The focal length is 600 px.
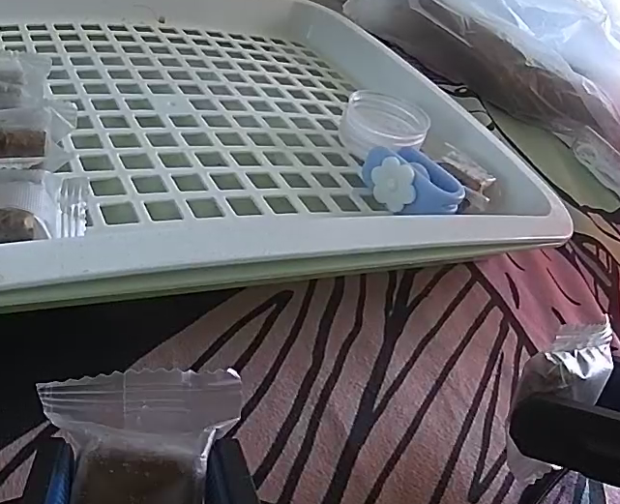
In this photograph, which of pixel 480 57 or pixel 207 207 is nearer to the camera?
pixel 207 207

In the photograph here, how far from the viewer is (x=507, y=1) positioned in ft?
1.564

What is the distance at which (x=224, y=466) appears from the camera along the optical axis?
10.4 cm

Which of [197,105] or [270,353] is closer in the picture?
[270,353]

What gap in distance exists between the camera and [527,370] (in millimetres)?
158

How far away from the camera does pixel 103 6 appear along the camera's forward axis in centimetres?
31.5

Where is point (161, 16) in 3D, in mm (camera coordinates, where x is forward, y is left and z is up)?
(338, 84, 146)

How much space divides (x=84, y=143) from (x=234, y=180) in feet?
0.195

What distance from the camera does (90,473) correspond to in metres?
0.100

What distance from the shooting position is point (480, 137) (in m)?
0.300

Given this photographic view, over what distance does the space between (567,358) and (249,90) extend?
0.208 m

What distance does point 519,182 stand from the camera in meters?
0.281

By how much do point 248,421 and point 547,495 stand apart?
0.108m

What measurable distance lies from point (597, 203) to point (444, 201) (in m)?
0.220

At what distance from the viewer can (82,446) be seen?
3.97 inches

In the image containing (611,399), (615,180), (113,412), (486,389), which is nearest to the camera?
(113,412)

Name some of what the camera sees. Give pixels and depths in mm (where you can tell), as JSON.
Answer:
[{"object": "white slotted tray", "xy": [181, 277], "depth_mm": 144}, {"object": "blue flower clip", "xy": [407, 179], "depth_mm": 240}, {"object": "clear round lid", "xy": [388, 120]}]

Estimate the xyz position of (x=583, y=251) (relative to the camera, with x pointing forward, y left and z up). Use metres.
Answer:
(0.326, -0.164, 0.004)
